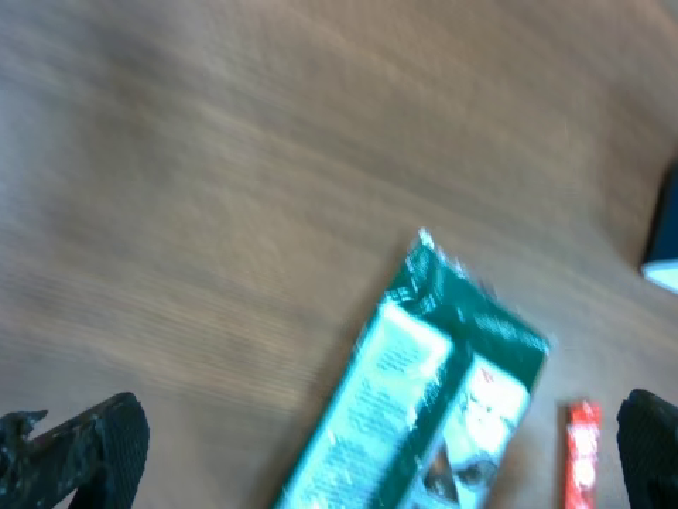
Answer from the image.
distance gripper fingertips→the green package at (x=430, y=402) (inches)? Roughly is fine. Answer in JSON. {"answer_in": 7}
